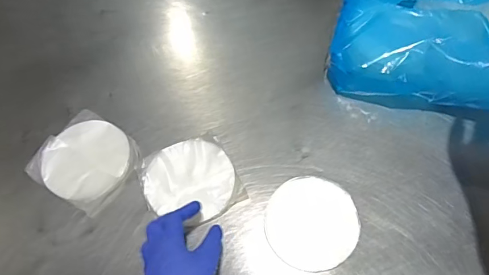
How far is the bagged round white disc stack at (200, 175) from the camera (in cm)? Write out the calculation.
Opposite edges: (146, 204), (232, 163)
Actual span ≈ 13.4 cm
Span in pixels = √((232 - 146)² + (204 - 163)²) = 95 px
Focal length ≈ 420 px
Distance from the camera = focal length × actual span / span in pixels = 420 × 13.4 / 95 = 59.2 cm
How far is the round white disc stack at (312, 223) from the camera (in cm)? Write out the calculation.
Opposite edges: (264, 223), (360, 224)
Actual span ≈ 12.9 cm
Span in pixels = √((360 - 264)² + (224 - 223)²) = 96 px
Distance from the camera = focal length × actual span / span in pixels = 420 × 12.9 / 96 = 56.4 cm
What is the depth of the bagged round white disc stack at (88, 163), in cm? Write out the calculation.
Opposite edges: (45, 140), (120, 191)
Actual span ≈ 13.2 cm
Span in pixels = √((120 - 45)² + (191 - 140)²) = 91 px
Distance from the camera = focal length × actual span / span in pixels = 420 × 13.2 / 91 = 60.9 cm
